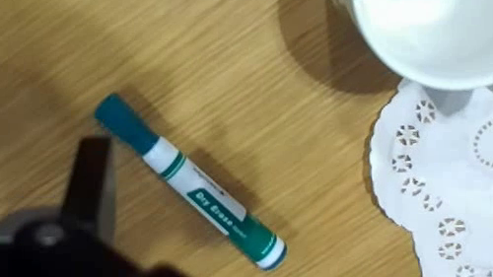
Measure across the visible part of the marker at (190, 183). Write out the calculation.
Actual size ≈ 13.3 cm
Endpoints: (100, 103), (280, 262)
Size in pixels = √((280 - 100)² + (262 - 103)²) = 240 px
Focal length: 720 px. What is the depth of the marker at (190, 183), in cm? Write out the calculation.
Distance = focal length × actual size / size in pixels = 720 × 13.3 / 240 = 39.9 cm
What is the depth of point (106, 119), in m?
0.38
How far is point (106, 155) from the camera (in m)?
0.15
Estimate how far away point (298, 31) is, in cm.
38.6
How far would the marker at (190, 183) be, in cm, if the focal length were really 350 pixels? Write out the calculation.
Distance = focal length × actual size / size in pixels = 350 × 13.3 / 240 = 19.4 cm
